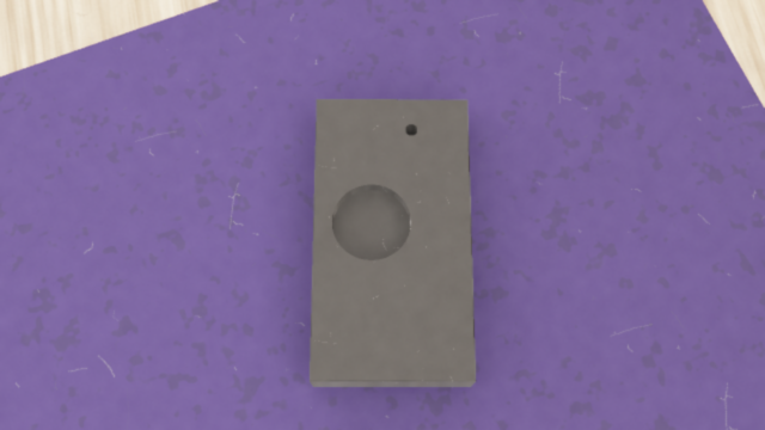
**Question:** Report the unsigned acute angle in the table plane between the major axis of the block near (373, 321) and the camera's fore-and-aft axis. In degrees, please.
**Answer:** 1

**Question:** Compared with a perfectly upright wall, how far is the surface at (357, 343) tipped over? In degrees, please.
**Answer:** 90

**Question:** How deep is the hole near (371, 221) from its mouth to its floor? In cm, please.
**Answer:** 0.7

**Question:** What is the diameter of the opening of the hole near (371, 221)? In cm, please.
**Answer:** 3.2

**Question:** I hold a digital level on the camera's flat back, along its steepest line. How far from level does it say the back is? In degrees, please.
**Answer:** 17

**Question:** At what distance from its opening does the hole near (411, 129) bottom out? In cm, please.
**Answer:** 0.9

